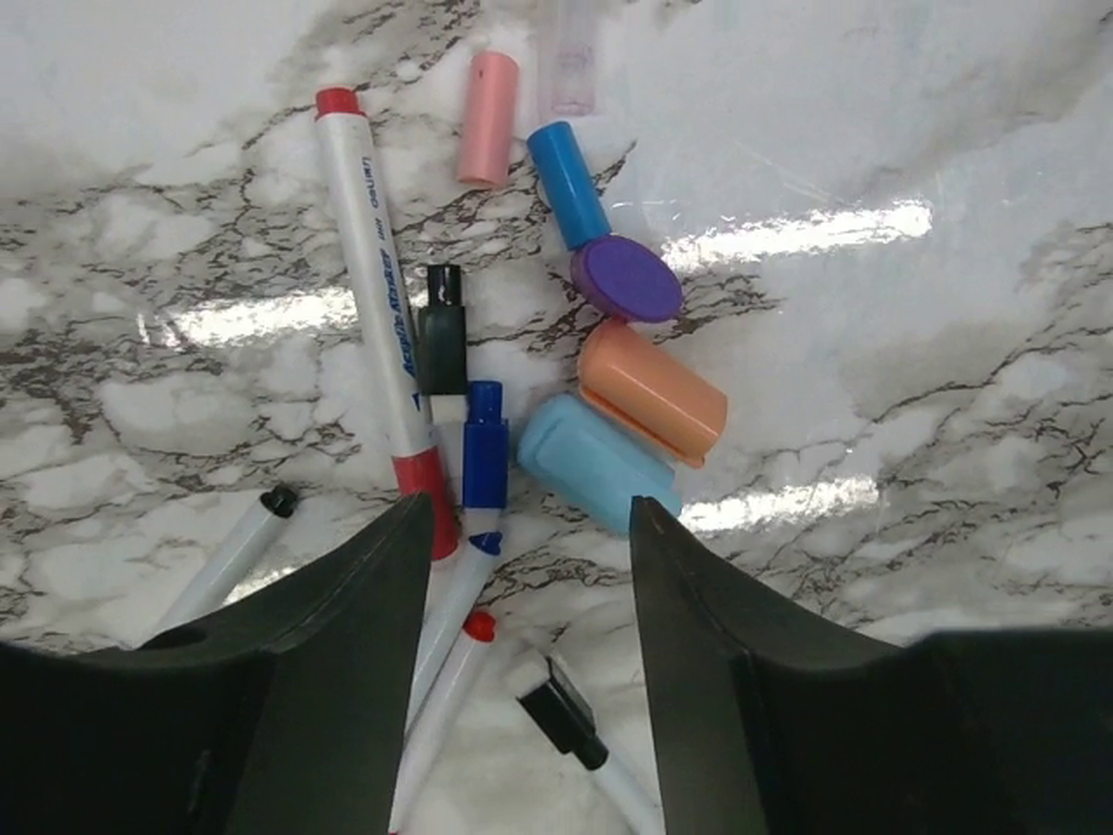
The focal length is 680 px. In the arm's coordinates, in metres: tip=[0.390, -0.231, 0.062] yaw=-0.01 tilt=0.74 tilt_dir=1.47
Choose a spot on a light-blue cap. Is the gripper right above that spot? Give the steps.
Light-blue cap: at (595, 461)
Spot straight below the gripper: (527, 480)
Error right in the image ~ 0.018 m
Error up in the image ~ 0.006 m
Image right, in the arm's axes = (cos(yaw), sin(yaw)) = (cos(-0.01), sin(-0.01)) = (1.000, -0.010)
Image up, in the arm's axes = (-sin(yaw), cos(yaw)) = (0.010, 1.000)
Move = error right * image right + error up * image up = 0.018 * (1.000, -0.010) + 0.006 * (0.010, 1.000) = (0.018, 0.006) m
New position = tip + move = (0.390, -0.231) + (0.018, 0.006) = (0.408, -0.225) m
Length of the move = sqrt(0.018**2 + 0.006**2) = 0.019 m
Lined up (within 0.02 m)? 0.019 < 0.02, so yes
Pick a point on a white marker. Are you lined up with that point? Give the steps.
White marker: at (381, 322)
Spot straight below the gripper: (527, 480)
Error right in the image ~ -0.036 m
Error up in the image ~ 0.042 m
Image right, in the arm's axes = (cos(yaw), sin(yaw)) = (cos(-0.01), sin(-0.01)) = (1.000, -0.010)
Image up, in the arm's axes = (-sin(yaw), cos(yaw)) = (0.010, 1.000)
Move = error right * image right + error up * image up = -0.036 * (1.000, -0.010) + 0.042 * (0.010, 1.000) = (-0.036, 0.042) m
New position = tip + move = (0.390, -0.231) + (-0.036, 0.042) = (0.354, -0.189) m
Length of the move = sqrt((-0.036)**2 + 0.042**2) = 0.055 m
Lined up (within 0.02 m)? 0.055 >= 0.02, so no
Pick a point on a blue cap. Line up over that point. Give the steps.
Blue cap: at (567, 183)
Spot straight below the gripper: (527, 480)
Error right in the image ~ 0.011 m
Error up in the image ~ 0.076 m
Image right, in the arm's axes = (cos(yaw), sin(yaw)) = (cos(-0.01), sin(-0.01)) = (1.000, -0.010)
Image up, in the arm's axes = (-sin(yaw), cos(yaw)) = (0.010, 1.000)
Move = error right * image right + error up * image up = 0.011 * (1.000, -0.010) + 0.076 * (0.010, 1.000) = (0.012, 0.076) m
New position = tip + move = (0.390, -0.231) + (0.012, 0.076) = (0.402, -0.155) m
Length of the move = sqrt(0.012**2 + 0.076**2) = 0.077 m
Already lined up (within 0.02 m)? 0.077 >= 0.02, so no
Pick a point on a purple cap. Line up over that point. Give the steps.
Purple cap: at (628, 279)
Spot straight below the gripper: (527, 480)
Error right in the image ~ 0.023 m
Error up in the image ~ 0.051 m
Image right, in the arm's axes = (cos(yaw), sin(yaw)) = (cos(-0.01), sin(-0.01)) = (1.000, -0.010)
Image up, in the arm's axes = (-sin(yaw), cos(yaw)) = (0.010, 1.000)
Move = error right * image right + error up * image up = 0.023 * (1.000, -0.010) + 0.051 * (0.010, 1.000) = (0.024, 0.051) m
New position = tip + move = (0.390, -0.231) + (0.024, 0.051) = (0.414, -0.180) m
Length of the move = sqrt(0.024**2 + 0.051**2) = 0.056 m
Already lined up (within 0.02 m)? 0.056 >= 0.02, so no
